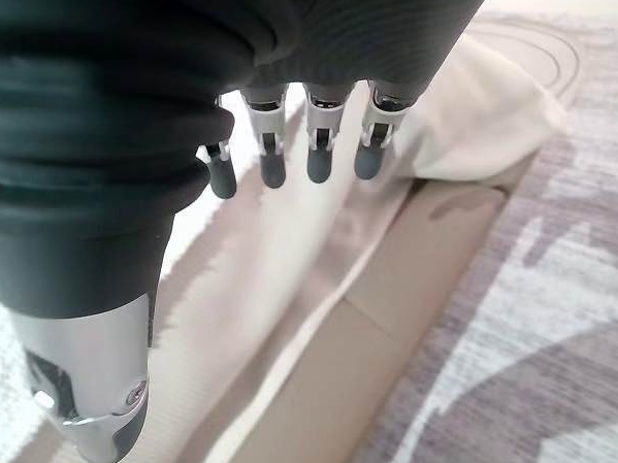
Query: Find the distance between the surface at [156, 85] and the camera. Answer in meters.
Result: 0.049
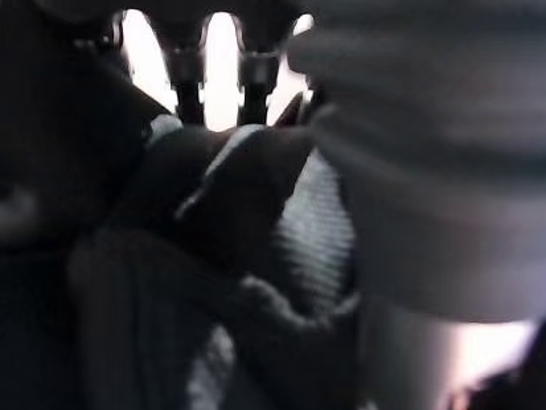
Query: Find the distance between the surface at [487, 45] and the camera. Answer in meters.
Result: 0.069
